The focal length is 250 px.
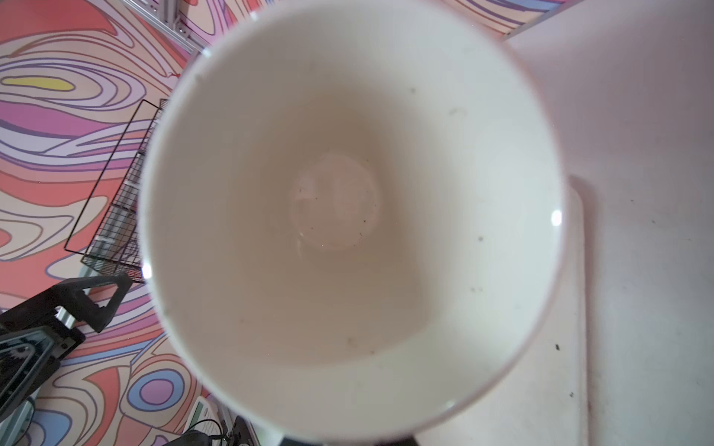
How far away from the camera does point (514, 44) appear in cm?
35.6

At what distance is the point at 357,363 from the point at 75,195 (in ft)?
2.505

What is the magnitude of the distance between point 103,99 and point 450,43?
81.1 cm

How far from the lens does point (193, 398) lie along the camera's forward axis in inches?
27.16

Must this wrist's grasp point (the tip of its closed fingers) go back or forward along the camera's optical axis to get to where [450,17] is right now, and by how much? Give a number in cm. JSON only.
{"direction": "back", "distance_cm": 5.0}

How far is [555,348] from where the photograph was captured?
20.6 cm

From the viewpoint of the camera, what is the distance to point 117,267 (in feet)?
1.813

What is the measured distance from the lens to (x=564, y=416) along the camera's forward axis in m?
0.189

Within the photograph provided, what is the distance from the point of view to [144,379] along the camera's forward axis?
2.064 feet

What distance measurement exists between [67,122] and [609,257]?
912 millimetres

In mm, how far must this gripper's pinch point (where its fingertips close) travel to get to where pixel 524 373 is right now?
213

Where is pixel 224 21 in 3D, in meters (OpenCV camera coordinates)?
(-0.281, -0.448, 0.594)

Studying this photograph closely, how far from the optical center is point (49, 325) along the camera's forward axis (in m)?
0.259

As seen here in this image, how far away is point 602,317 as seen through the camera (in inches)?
7.61

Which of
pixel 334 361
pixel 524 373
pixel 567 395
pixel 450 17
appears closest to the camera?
pixel 450 17

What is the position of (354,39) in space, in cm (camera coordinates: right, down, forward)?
(0.2, -3.4, 4.9)

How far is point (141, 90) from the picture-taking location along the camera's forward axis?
0.613 metres

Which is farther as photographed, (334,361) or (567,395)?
(567,395)

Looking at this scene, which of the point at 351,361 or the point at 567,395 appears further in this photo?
the point at 567,395

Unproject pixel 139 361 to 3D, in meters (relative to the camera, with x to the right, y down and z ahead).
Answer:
(-0.507, 0.327, 0.623)

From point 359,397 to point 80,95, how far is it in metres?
0.820

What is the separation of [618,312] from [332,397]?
0.809 feet

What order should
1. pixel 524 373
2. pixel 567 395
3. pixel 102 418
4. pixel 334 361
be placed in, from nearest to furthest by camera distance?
pixel 334 361
pixel 567 395
pixel 524 373
pixel 102 418

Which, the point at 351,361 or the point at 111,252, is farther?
the point at 111,252

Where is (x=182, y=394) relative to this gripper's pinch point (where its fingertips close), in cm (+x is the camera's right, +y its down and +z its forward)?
(-43.1, 38.7, 58.2)

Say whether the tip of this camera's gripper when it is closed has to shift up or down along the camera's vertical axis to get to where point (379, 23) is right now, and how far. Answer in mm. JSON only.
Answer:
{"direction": "up", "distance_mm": 85}

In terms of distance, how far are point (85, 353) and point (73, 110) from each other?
20.12 inches
